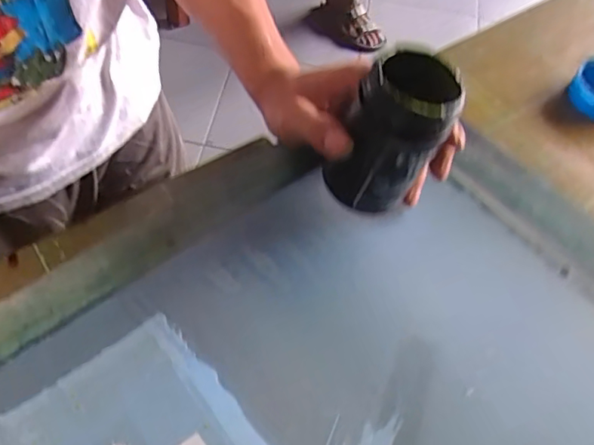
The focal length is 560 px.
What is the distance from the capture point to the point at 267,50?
42.0cm

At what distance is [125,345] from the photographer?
0.335 meters

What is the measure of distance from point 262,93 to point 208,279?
0.149 metres

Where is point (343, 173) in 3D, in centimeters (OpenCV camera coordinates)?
(3.0, -3.2, 36.3)

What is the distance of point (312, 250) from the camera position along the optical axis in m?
0.374

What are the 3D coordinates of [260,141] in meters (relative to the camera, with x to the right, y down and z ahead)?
(-0.031, -0.067, 0.461)

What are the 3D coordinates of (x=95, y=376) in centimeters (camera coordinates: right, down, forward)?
(-11.8, 9.0, 32.3)

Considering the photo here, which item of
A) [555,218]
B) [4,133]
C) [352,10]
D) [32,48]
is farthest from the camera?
[352,10]

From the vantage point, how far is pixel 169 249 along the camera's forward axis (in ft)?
1.229

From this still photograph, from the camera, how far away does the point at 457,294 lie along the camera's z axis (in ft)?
1.191

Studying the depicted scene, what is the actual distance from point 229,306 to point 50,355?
0.357 ft

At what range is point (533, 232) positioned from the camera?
1.276 feet

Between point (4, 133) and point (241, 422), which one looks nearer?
point (241, 422)

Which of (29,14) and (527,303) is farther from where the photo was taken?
(527,303)

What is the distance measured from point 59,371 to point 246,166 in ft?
0.651

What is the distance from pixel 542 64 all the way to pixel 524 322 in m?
0.307

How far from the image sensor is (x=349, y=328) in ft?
1.148

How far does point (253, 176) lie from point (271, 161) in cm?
2.0

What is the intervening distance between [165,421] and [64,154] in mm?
324

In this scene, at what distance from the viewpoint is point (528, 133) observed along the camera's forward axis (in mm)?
504

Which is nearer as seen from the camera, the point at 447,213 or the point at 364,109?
the point at 364,109

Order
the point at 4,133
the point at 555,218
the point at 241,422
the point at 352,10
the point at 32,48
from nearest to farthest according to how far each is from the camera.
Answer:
the point at 241,422, the point at 32,48, the point at 555,218, the point at 4,133, the point at 352,10

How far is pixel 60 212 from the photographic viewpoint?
1.977ft
